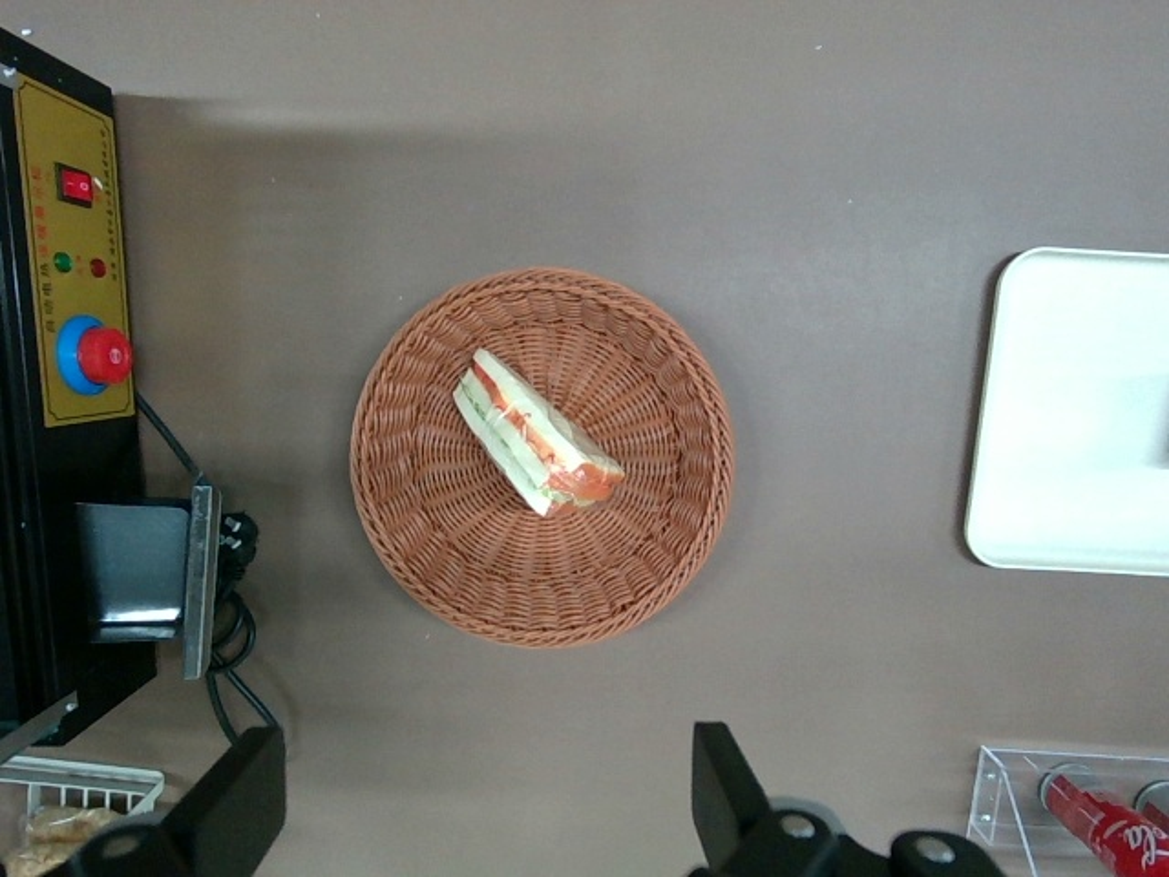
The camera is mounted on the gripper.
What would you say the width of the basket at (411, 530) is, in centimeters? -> 29.4
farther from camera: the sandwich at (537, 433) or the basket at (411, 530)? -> basket
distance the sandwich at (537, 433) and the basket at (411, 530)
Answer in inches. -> 6.3
